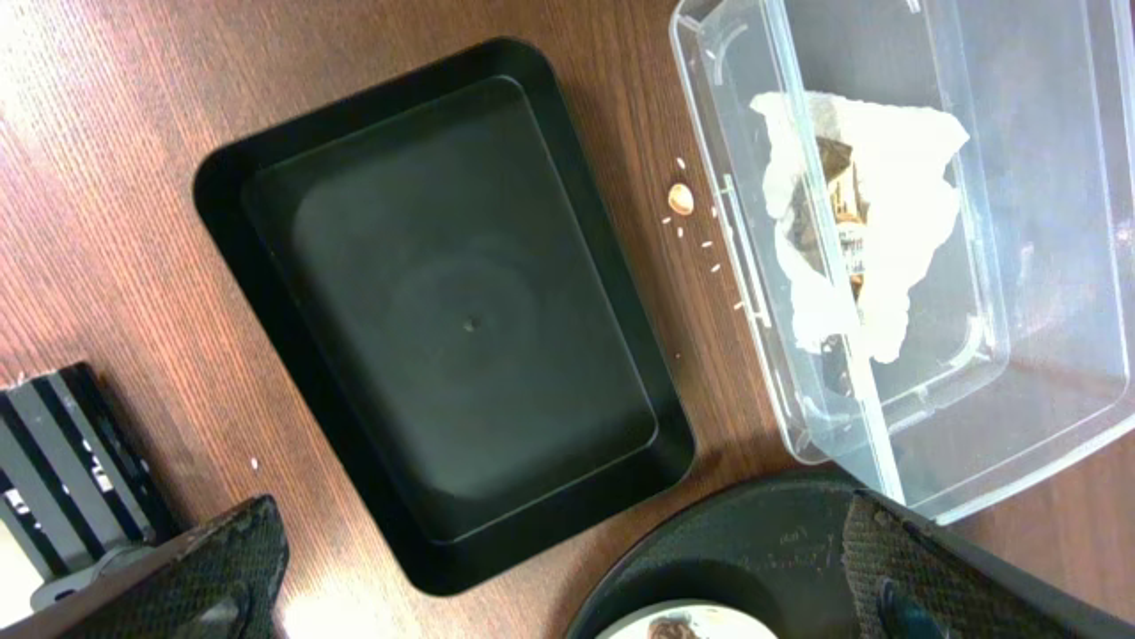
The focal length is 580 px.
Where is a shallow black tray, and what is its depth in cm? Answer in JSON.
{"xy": [403, 213], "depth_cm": 32.8}
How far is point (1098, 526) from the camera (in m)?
0.498
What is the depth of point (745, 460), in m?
0.406
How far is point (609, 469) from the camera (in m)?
0.382
